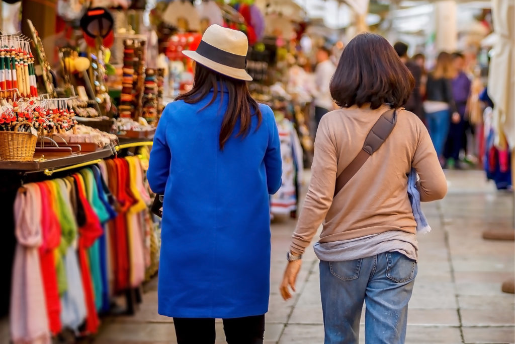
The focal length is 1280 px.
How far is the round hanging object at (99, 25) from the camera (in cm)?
966.6
